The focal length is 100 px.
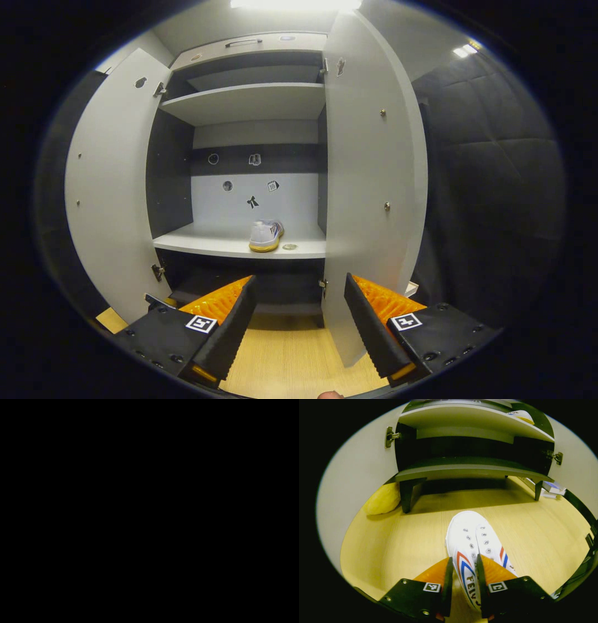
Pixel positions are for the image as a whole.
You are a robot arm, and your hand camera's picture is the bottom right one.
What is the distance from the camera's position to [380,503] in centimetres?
21.2

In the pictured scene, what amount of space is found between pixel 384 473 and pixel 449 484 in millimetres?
240

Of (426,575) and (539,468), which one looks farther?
(539,468)

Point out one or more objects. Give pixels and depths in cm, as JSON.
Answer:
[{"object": "floor", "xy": [431, 536], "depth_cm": 18.4}]

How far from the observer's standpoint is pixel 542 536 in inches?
5.44

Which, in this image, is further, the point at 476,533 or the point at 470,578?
the point at 476,533

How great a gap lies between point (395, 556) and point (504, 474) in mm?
280

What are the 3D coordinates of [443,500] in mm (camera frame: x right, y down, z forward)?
(-13, -32, 268)

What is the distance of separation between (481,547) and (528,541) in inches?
4.20

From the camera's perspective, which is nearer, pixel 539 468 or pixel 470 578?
pixel 470 578

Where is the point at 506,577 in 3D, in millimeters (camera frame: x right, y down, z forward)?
(54, 75, 64)

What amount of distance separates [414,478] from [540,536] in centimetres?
29.2

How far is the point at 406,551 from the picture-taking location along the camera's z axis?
16.0cm

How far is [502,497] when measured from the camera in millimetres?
262

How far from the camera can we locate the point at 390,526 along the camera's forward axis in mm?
211

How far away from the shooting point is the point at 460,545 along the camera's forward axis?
137 mm

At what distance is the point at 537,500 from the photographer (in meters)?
0.236

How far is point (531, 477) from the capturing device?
163 mm
